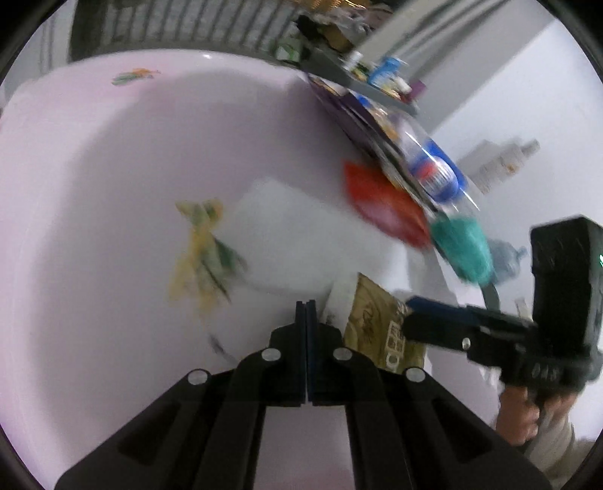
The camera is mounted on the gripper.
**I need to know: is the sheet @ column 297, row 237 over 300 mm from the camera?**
no

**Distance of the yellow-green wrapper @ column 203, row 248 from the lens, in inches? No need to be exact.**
5

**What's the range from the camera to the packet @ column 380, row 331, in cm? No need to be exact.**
14

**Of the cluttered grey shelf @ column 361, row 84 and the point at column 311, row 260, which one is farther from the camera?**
cluttered grey shelf @ column 361, row 84

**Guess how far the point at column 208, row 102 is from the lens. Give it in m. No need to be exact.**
0.17

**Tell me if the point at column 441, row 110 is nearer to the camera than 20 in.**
no

